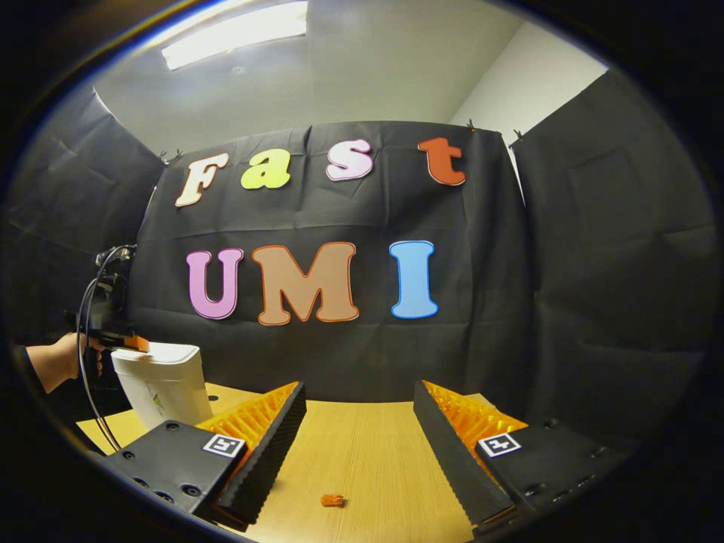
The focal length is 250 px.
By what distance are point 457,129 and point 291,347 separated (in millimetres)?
1369

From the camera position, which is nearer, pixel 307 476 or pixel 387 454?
pixel 307 476

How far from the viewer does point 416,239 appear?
832 mm

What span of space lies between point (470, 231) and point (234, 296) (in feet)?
2.887

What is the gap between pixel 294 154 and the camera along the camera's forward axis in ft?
3.080

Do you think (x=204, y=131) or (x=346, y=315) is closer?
(x=346, y=315)

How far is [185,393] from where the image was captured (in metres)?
0.346

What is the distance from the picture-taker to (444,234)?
33.12 inches

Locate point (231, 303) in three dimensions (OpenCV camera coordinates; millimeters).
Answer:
(-456, 117, 773)

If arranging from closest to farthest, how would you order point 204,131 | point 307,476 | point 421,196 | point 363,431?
point 307,476
point 363,431
point 421,196
point 204,131

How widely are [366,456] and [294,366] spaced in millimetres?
436

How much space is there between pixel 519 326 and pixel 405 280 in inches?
19.64

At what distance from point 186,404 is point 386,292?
0.674 m

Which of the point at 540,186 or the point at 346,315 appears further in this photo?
the point at 540,186

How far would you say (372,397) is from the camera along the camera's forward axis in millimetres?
747

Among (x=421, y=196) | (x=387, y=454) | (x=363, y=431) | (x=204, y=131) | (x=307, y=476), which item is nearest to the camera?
(x=307, y=476)

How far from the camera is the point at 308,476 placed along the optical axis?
1.088ft

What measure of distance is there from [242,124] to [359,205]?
6.522ft

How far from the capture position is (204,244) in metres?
0.817

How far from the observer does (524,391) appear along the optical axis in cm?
74.2

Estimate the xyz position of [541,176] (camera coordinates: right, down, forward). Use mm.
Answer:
(845, -537, 868)

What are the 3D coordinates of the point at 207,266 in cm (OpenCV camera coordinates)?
(-57.3, -3.6, 79.8)

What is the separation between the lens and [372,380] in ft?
2.473
